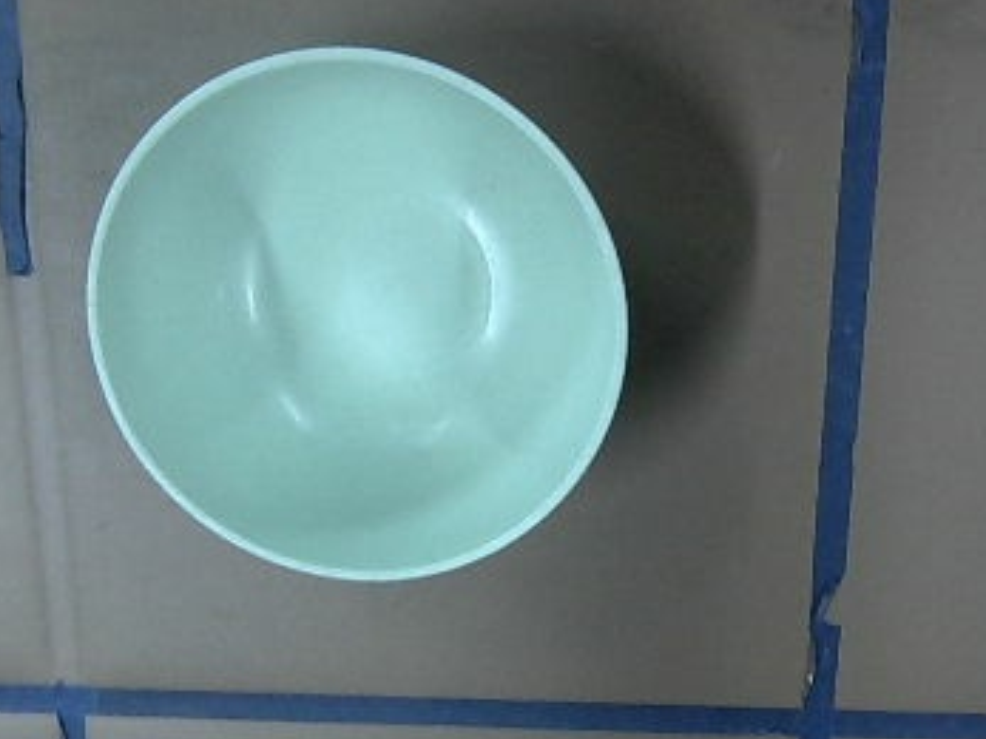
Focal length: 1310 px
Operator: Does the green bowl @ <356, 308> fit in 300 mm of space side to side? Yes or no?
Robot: yes
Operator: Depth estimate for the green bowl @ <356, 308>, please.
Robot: About 37.9 cm from the camera.
